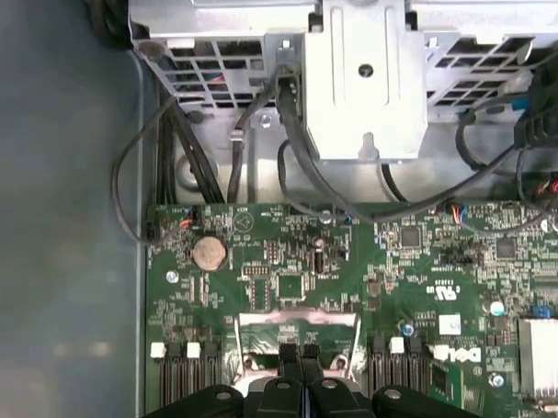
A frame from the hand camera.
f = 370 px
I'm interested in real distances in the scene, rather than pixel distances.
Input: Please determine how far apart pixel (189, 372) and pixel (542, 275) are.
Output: Around 222 mm.
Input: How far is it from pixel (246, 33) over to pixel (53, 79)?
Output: Around 77 mm.
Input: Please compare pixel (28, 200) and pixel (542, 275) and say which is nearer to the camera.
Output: Pixel (28, 200).
